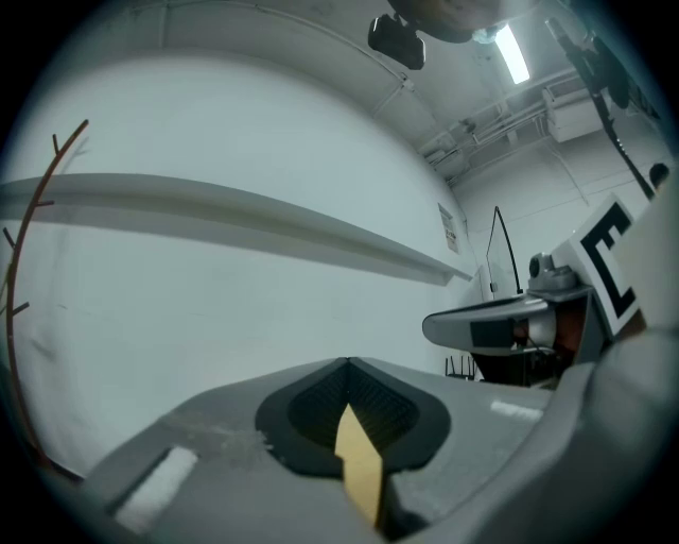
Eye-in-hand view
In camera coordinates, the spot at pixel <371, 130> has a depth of 112.4cm.
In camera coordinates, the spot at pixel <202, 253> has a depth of 48.3cm.
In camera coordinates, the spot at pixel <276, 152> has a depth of 56.7cm.
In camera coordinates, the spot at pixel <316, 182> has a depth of 65.0cm.
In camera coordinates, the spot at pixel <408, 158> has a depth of 140.3cm.
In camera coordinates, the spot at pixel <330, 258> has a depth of 79.2cm.
